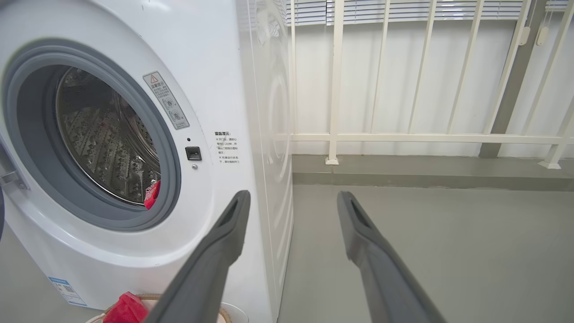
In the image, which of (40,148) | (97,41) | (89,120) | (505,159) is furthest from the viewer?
(505,159)

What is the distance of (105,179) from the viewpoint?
616 mm

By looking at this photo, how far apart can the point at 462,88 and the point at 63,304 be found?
176.0 cm

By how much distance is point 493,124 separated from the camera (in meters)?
1.13

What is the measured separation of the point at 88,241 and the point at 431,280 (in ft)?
2.96

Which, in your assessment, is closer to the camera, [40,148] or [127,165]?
[40,148]

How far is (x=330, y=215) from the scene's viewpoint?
38.02 inches

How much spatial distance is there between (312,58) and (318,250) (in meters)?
0.96

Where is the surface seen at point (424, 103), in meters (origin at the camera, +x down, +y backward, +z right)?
(-0.413, -1.167, 0.743)

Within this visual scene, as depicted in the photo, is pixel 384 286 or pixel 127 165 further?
pixel 127 165

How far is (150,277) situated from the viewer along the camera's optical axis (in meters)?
0.46

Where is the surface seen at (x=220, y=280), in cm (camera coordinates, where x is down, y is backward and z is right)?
(3.2, -7.1, -2.1)

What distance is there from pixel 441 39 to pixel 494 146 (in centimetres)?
67.5

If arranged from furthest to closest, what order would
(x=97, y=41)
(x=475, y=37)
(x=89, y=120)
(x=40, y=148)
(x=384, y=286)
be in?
(x=475, y=37)
(x=89, y=120)
(x=40, y=148)
(x=97, y=41)
(x=384, y=286)

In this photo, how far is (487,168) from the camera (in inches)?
44.70

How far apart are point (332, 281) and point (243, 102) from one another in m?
0.59

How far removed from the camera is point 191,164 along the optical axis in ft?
1.14

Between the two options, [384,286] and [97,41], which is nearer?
[384,286]

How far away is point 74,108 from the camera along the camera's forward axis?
52.4cm

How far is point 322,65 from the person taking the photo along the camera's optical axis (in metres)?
1.15

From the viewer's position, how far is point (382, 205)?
101.9 cm

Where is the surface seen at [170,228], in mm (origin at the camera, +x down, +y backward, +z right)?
(92, -420, -223)

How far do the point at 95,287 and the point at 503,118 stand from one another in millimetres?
1815
